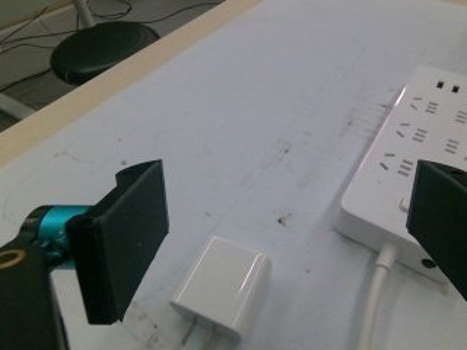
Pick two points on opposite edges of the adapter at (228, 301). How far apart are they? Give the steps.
True size ≈ 4.6 cm
Endpoints: (183, 283), (255, 312)
Size in pixels = √((255 − 183)² + (312 − 283)²) = 78 px
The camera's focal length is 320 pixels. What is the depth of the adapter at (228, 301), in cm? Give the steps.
Distance = focal length × true size ÷ size in pixels = 320 × 4.6 ÷ 78 = 18.9 cm
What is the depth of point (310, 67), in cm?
39.4
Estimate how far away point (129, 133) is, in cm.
32.1
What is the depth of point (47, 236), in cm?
7.5
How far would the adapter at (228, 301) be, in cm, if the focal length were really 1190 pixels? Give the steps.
Distance = focal length × true size ÷ size in pixels = 1190 × 4.6 ÷ 78 = 70.2 cm
